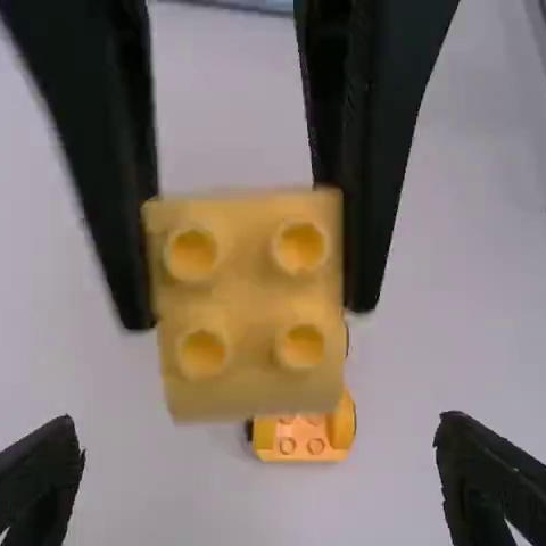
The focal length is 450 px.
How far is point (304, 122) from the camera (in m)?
0.374
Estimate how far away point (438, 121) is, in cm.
38.9
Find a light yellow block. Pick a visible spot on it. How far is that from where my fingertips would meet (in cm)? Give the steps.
Where the fingertips would meet: pixel (260, 438), depth ≈ 9.5 cm
Light yellow block: pixel (246, 266), depth ≈ 7.0 cm
Forward = object depth − fingertip depth = 7.0 − 9.5 = -2.5 cm
Right of the fingertips ≈ -0.2 cm
Down from the fingertips ≈ -3.6 cm
Total distance = √(forward² + right² + down²) = √((-2.5)² + (-0.2)² + (-3.6)²) = 4.4 cm
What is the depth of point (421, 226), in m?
0.339
